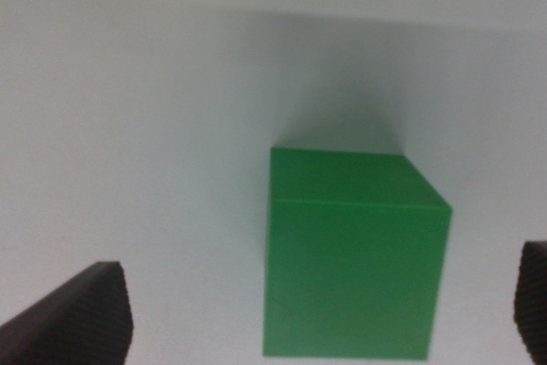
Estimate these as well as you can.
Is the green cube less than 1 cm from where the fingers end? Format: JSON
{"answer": false}
